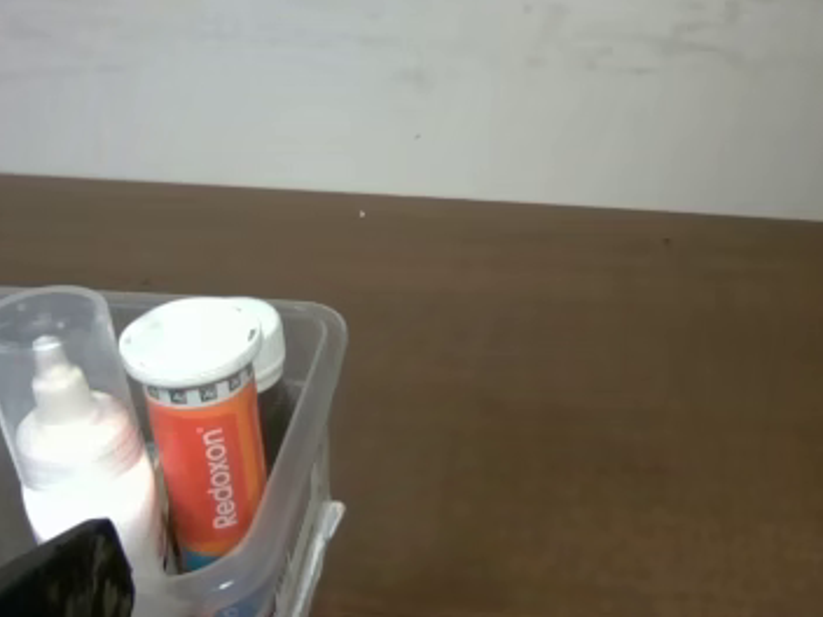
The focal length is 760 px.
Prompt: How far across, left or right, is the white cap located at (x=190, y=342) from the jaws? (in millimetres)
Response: 77 to the left

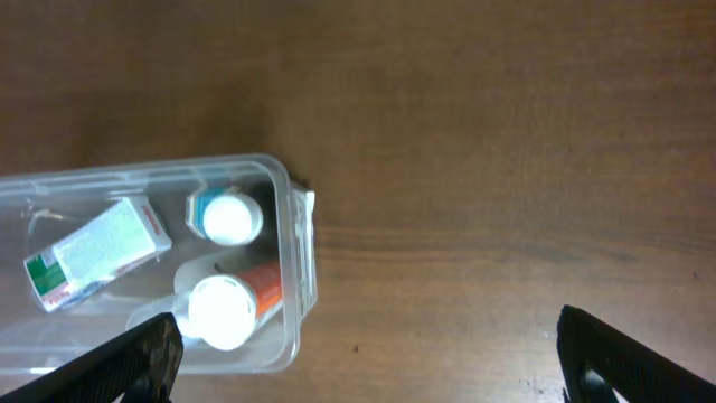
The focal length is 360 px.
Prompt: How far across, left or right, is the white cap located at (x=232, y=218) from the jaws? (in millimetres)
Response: 70 to the left

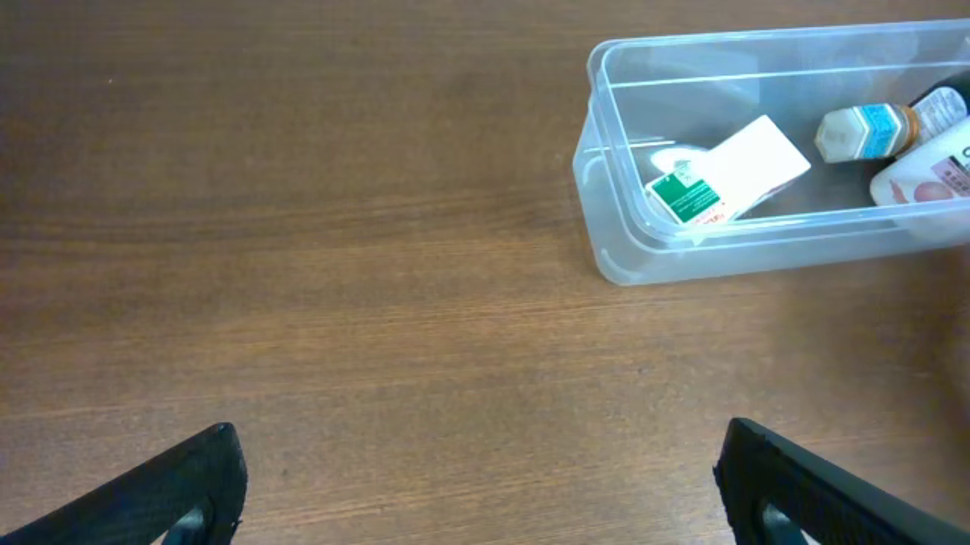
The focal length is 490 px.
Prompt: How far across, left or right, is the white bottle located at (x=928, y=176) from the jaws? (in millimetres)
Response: 308 to the right

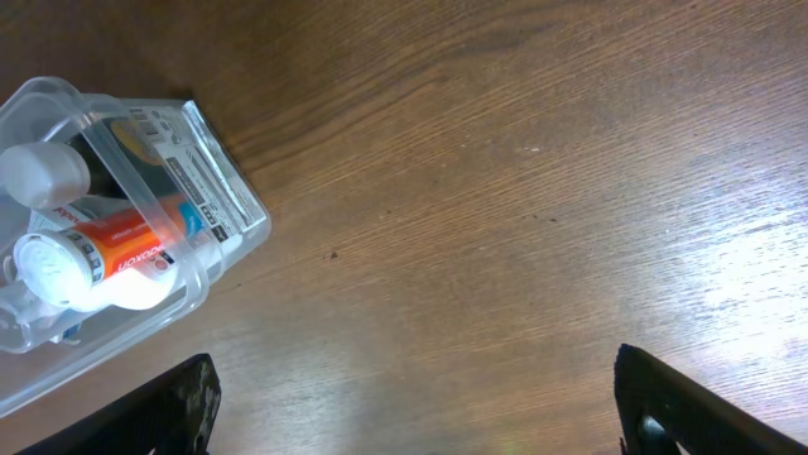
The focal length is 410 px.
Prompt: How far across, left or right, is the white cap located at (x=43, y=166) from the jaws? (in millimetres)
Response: 165 to the left

